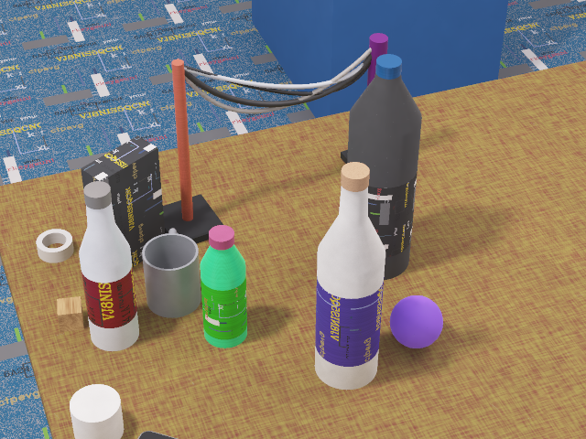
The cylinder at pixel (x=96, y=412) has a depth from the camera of 1.37m.
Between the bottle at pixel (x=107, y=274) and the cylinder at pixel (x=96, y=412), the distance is 0.16m.
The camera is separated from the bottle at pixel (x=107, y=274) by 1.43m.
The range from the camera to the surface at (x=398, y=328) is 1.49m.
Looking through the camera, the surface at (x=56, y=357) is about 1.50m away.
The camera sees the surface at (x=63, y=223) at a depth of 1.69m.
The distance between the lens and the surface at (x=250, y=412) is 1.44m.
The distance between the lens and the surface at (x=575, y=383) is 1.47m.
